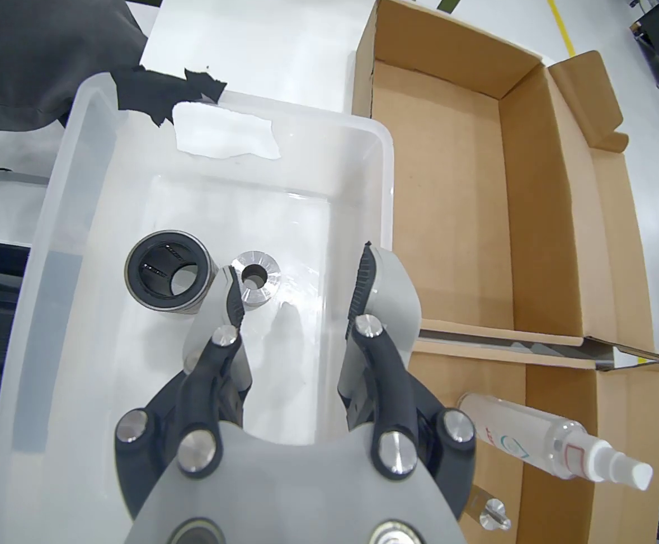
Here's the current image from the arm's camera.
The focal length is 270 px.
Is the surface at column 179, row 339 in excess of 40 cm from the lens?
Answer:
No
